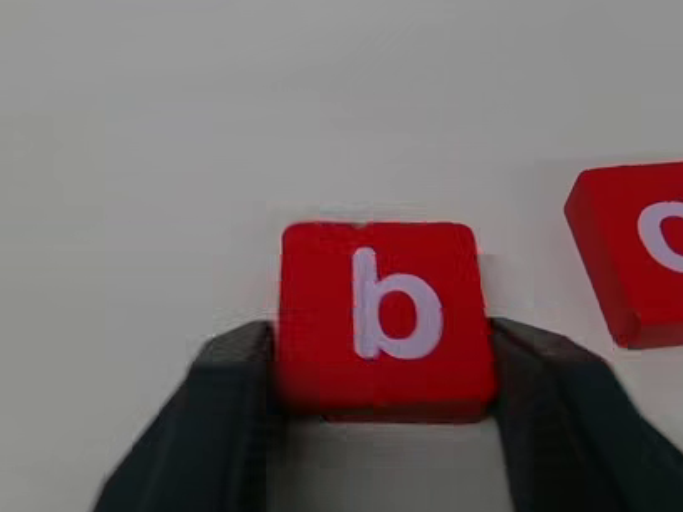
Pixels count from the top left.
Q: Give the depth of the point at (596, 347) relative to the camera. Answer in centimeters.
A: 11
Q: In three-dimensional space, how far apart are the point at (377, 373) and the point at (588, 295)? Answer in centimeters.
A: 4
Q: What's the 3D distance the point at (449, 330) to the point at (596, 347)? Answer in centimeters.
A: 3
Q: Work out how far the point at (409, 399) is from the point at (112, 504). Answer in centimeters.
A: 4
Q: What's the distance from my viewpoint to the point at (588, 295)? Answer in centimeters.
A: 11
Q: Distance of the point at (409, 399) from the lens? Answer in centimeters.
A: 9
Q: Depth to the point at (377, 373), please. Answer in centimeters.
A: 9
